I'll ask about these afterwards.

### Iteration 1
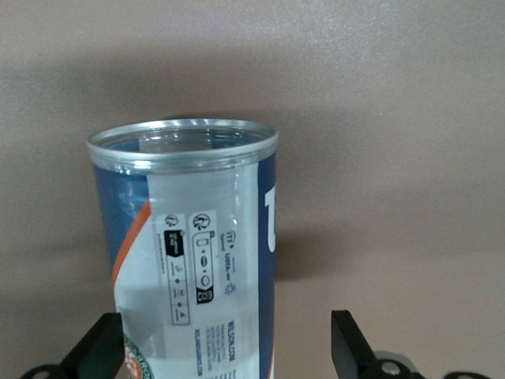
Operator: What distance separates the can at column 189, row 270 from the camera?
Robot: Approximately 5.0 inches
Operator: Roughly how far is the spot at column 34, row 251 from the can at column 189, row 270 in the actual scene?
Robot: Approximately 4.9 inches
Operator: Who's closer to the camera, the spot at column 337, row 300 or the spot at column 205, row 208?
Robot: The spot at column 205, row 208

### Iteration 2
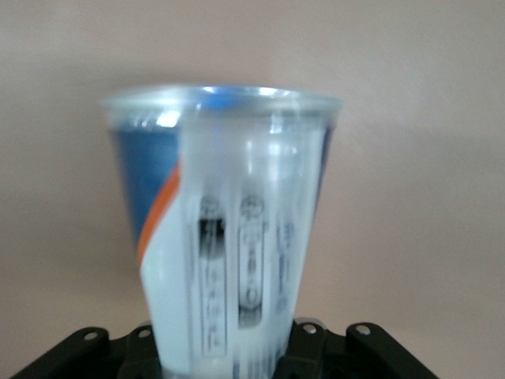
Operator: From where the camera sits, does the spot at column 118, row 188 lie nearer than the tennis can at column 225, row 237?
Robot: No
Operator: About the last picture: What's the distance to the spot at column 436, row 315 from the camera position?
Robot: Approximately 14.1 inches
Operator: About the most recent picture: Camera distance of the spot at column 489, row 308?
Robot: Approximately 13.8 inches
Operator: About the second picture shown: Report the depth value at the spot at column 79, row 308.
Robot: Approximately 15.1 inches
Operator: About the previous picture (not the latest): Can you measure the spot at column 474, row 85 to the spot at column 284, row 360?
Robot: Approximately 7.7 inches
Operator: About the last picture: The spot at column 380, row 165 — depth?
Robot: Approximately 12.2 inches
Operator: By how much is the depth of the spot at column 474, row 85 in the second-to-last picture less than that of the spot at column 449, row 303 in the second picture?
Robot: 6.9 inches
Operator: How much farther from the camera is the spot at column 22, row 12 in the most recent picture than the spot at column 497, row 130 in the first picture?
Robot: 4.1 inches
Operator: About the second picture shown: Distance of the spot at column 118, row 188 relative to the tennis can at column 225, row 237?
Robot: Approximately 11.3 inches
